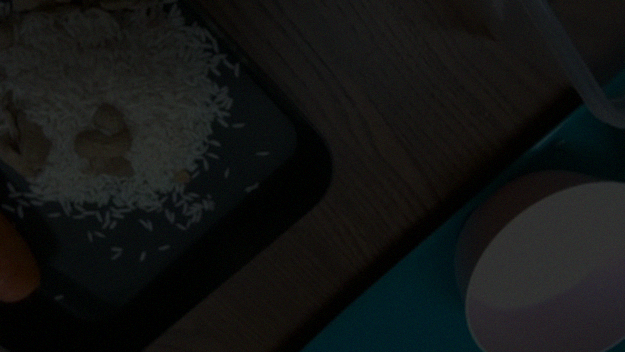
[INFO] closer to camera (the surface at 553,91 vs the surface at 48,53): The surface at 48,53
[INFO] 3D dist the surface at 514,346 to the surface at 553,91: 14.8 cm
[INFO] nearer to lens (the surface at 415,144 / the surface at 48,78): The surface at 48,78
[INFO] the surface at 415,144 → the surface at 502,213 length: 5.8 cm
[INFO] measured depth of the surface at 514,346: 32.3 cm
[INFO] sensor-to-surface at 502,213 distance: 28.8 cm
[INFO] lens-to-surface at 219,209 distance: 29.3 cm
